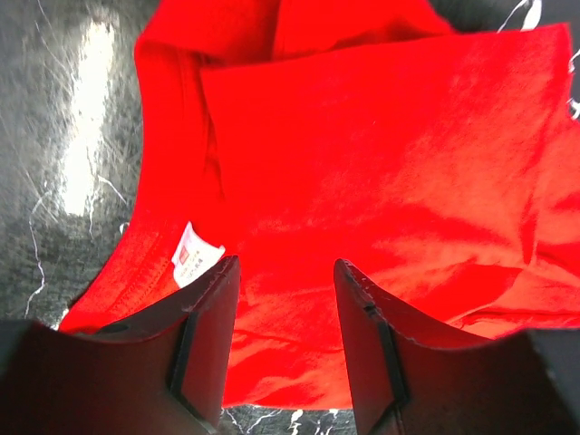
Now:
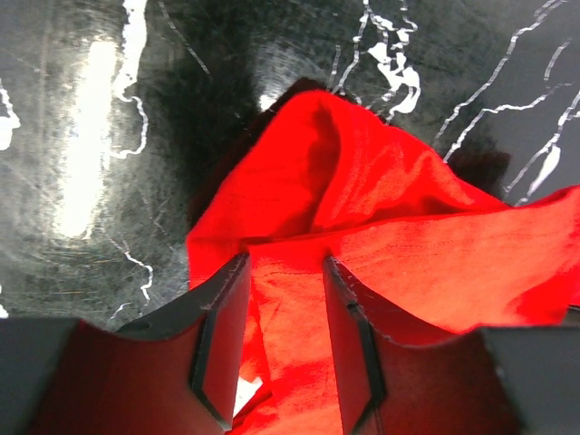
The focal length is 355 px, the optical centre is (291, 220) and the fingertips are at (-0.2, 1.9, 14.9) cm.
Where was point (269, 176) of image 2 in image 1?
out of view
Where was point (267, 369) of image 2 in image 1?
[235, 240]
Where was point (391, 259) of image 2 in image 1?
[361, 100]
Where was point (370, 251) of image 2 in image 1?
[337, 87]
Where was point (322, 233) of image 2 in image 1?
[285, 60]
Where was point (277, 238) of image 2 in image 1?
[235, 63]
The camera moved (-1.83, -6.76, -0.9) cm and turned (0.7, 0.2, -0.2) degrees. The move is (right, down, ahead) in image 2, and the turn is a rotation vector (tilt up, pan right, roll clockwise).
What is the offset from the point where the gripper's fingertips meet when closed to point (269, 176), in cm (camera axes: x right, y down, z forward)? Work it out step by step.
Same point in image 1: out of view, so can't triangulate
Depth: about 13.0 cm
Right of the camera = (x - centre x) * depth / focal length = (269 - 291) * 13.0 / 355 = -0.8 cm
Down from the camera = (y - centre y) * depth / focal length = (176 - 220) * 13.0 / 355 = -1.6 cm
Offset = (right, down, depth) - fingertips = (-0.8, -1.6, 13.0) - (-0.2, 1.9, 14.9) = (-0.6, -3.5, -1.9) cm
Between the fingers? no
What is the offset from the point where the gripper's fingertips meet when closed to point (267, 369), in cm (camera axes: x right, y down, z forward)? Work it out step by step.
Same point in image 1: (235, 240)
Lens distortion: small
Corrected for the turn = (235, 240) rotated by (-0.7, -0.2, 0.2) degrees = (234, 244)
Disparity in y = 244 - 369 = -125 px
Pixels from centre = 244 - 220 = 24 px
Depth = (focal length * move down - pixels from centre * move ahead) / disparity = (355 * (-6.76) - 24 * (-0.9)) / (-125) = (-2399.8 - (-21.6)) / (-125) = -2378.2 / (-125) = 19.0 cm
Right of the camera = (x - centre x) * depth / focal length = (267 - 291) * 19.0 / 355 = -1.3 cm
Down from the camera = (y - centre y) * depth / focal length = (369 - 220) * 19.0 / 355 = 8.0 cm
Offset = (right, down, depth) - fingertips = (-1.3, 8.0, 19.0) - (-0.2, 1.9, 14.9) = (-1.1, 6.1, 4.1) cm
Between the fingers? no
